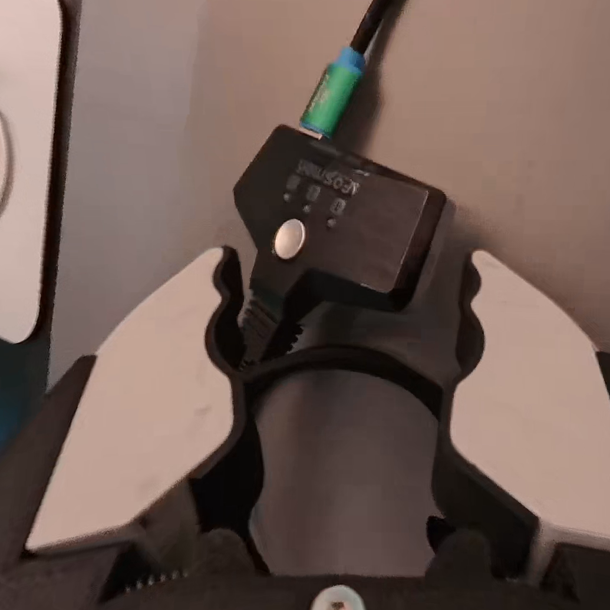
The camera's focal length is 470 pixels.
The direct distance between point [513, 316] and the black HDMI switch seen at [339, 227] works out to 0.070 metres.
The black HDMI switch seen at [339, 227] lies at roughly 0.153 metres from the camera.
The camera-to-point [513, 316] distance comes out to 0.098 metres.
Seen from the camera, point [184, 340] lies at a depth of 0.096 metres.
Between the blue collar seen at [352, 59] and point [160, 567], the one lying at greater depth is the blue collar seen at [352, 59].
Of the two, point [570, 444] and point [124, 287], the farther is point [124, 287].
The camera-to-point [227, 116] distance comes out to 0.224 metres.
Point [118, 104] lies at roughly 0.269 metres from the camera.
